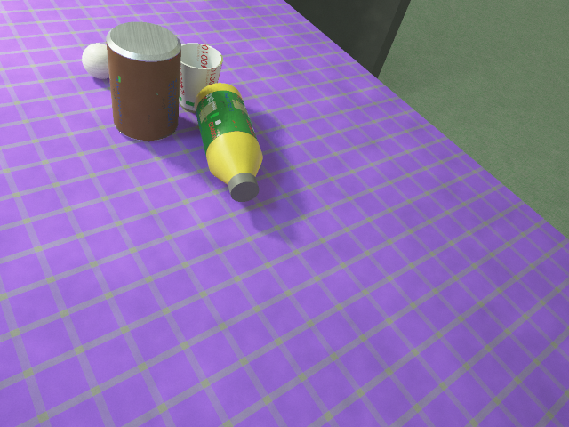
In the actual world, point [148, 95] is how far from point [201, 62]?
about 12.7 centimeters
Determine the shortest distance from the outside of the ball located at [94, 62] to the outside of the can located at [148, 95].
about 5.1 centimeters
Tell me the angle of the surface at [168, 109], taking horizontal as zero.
about 90 deg
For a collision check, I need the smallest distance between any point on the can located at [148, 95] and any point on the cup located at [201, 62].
about 1.1 centimeters
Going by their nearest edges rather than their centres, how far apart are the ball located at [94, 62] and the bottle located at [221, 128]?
about 12.1 centimeters
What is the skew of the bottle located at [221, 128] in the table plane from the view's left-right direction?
about 74 deg
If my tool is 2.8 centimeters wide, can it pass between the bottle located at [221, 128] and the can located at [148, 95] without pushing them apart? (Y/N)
N
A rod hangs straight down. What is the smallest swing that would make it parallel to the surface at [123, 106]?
about 0 deg
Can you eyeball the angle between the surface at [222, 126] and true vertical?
about 64 deg
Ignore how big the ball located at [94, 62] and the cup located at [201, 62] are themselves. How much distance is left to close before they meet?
about 8.0 centimeters
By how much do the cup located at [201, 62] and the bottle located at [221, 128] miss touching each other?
about 1.3 centimeters
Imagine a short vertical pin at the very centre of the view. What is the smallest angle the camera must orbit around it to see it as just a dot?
about 43 deg
